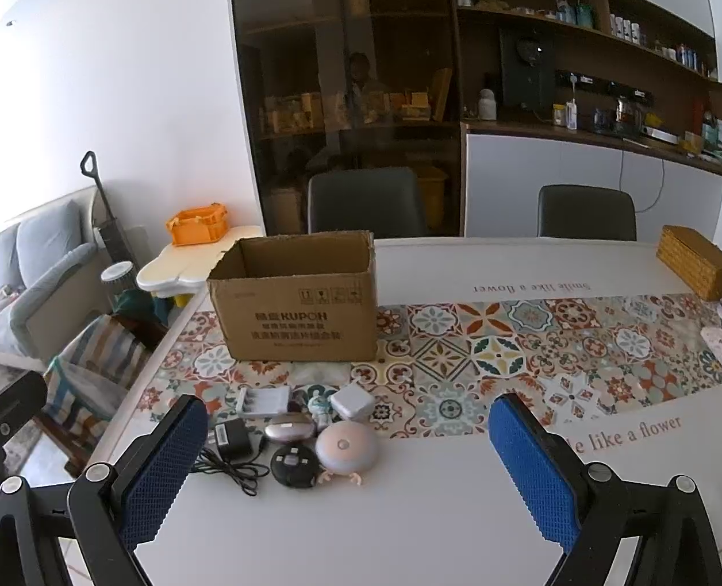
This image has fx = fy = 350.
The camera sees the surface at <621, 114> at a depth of 117 centimetres.
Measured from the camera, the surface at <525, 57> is 122 centimetres away.
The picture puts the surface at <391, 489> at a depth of 35 centimetres.
